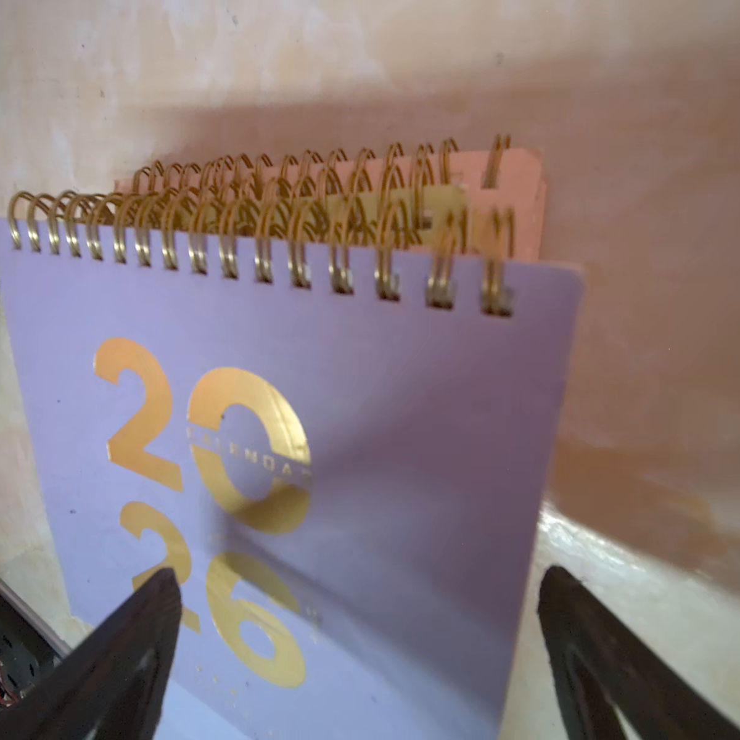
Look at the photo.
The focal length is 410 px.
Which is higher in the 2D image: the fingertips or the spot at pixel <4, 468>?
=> The spot at pixel <4, 468>
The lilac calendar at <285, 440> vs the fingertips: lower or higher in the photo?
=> Higher
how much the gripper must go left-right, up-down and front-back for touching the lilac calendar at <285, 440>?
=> Left: 16 millimeters, up: 33 millimeters, forward: 11 millimeters
